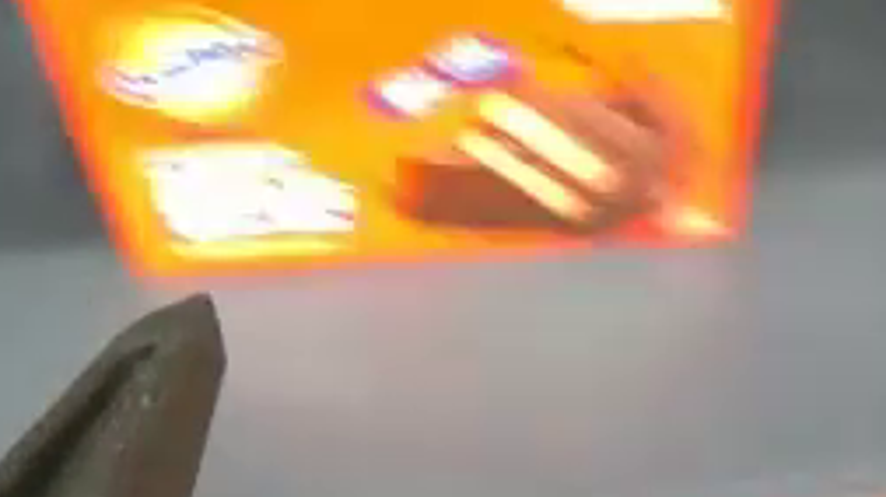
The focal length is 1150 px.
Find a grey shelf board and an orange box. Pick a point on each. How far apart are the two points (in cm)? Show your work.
Grey shelf board: at (838, 362), depth: about 32.1 cm
Orange box: at (393, 64), depth: about 29.2 cm
Offset across the image: about 14.1 cm
Depth offset = 32.1 - 29.2 = 2.9 cm
Distance = sqrt(offset across the image^2 + depth offset^2) = sqrt(14.1^2 + 2.9^2) = 14.4 cm
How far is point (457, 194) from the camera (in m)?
0.326
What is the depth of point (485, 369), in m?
0.317
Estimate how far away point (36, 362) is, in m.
0.316
